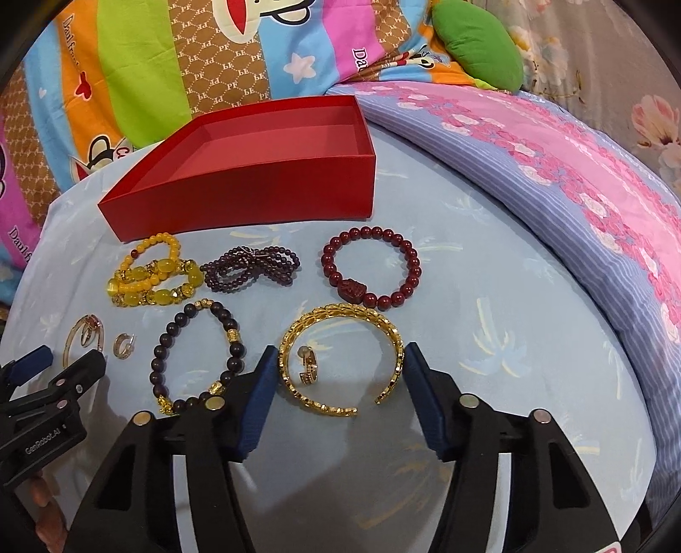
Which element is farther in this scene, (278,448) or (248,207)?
(248,207)

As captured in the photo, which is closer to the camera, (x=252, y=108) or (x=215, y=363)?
(x=215, y=363)

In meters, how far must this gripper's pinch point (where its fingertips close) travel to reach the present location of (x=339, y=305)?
0.027

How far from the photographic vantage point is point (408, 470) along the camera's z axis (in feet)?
0.288

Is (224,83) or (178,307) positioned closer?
(178,307)

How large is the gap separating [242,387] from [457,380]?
9.5 centimetres

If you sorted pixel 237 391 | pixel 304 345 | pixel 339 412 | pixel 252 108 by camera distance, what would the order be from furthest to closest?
1. pixel 252 108
2. pixel 304 345
3. pixel 339 412
4. pixel 237 391

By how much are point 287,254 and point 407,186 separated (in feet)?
0.425

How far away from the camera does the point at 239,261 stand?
15.2 centimetres

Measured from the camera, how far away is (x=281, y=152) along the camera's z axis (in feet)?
0.881

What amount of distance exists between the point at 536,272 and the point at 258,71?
46.5cm

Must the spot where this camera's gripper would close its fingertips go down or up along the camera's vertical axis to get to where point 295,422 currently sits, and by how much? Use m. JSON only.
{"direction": "down", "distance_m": 0.023}

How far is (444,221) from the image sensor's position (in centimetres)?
18.5

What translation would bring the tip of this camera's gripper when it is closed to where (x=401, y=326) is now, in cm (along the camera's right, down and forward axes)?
(2.9, -1.6, 0.3)

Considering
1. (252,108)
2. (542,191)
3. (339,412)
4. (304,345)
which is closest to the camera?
(339,412)

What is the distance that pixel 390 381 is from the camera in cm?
11.2

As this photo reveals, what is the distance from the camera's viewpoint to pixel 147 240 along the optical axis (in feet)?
0.582

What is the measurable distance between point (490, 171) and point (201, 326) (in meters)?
0.250

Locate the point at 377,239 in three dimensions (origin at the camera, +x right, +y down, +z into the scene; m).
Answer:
(0.023, -0.031, 0.173)

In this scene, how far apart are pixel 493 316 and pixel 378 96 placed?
36.0 cm

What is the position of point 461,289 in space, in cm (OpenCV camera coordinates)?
(7.0, 0.2, 14.5)

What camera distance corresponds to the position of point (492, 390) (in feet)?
0.348

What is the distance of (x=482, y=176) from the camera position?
19.8cm

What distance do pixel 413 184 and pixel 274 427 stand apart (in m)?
0.214

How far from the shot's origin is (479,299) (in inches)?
5.52

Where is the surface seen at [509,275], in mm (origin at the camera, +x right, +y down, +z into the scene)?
(111, -7, 150)

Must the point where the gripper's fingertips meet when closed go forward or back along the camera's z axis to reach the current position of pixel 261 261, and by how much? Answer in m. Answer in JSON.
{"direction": "forward", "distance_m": 0.021}
